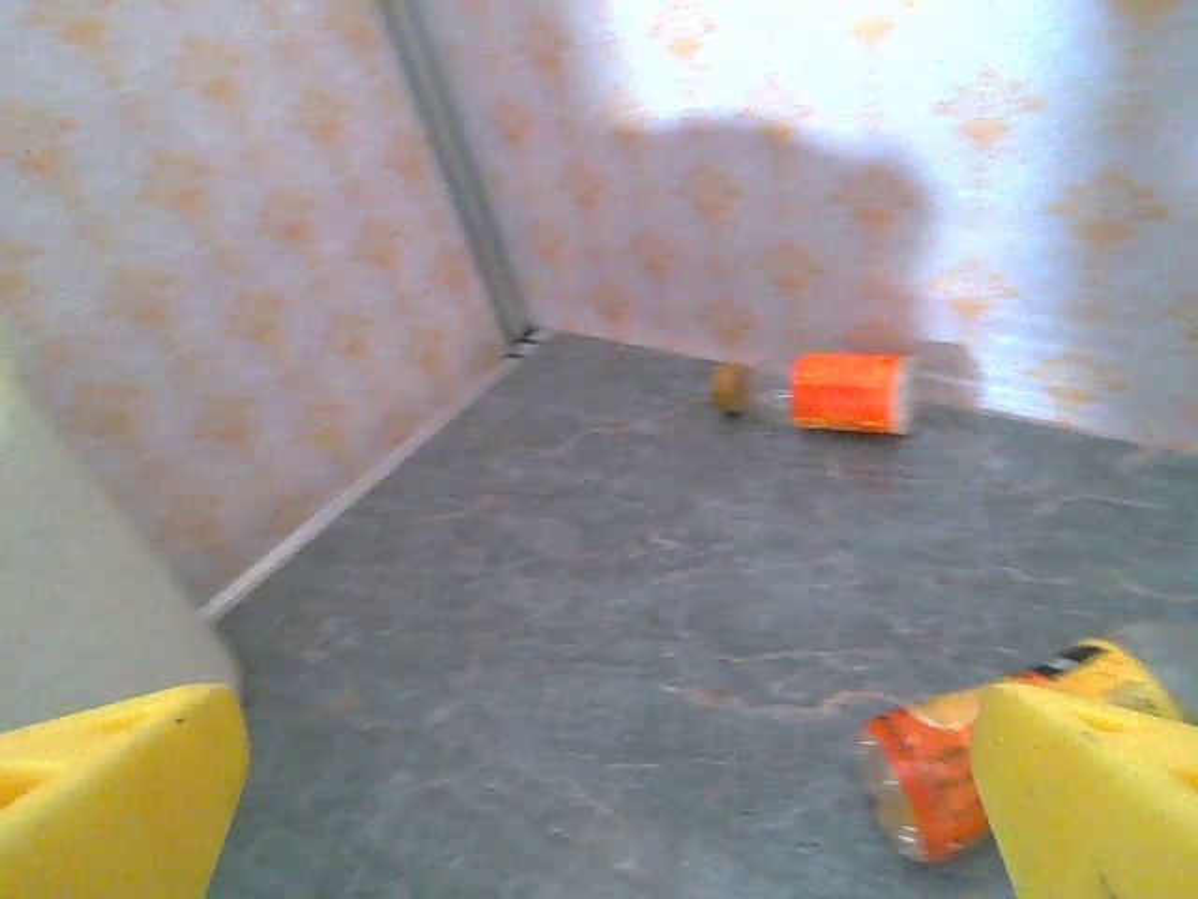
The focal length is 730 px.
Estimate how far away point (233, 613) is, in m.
0.589
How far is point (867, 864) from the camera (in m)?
0.343
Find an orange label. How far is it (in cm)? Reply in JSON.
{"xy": [843, 392], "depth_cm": 53.6}
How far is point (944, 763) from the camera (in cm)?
31.2
